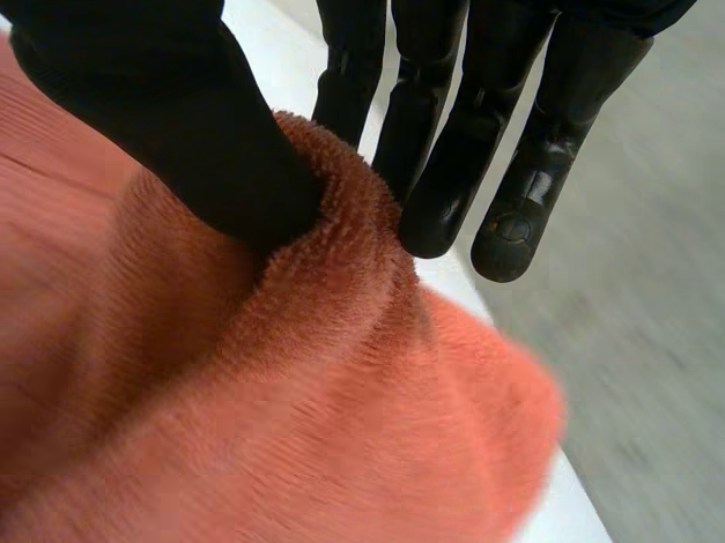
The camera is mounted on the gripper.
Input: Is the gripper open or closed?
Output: The hand looks partly open, with its four fingers extended and its thumb pressed into the material.
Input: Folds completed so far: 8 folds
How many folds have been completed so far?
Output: So far, 8 folds have been completed.
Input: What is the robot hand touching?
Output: An orange-red fuzzy cloth.
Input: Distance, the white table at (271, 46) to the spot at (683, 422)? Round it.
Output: 67 centimetres
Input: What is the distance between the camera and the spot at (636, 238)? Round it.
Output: 57 centimetres
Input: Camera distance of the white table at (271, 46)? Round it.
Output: 58 centimetres
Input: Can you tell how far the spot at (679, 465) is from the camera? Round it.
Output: 51 centimetres
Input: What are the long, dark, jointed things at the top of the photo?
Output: They are the black fingers of a robot hand.
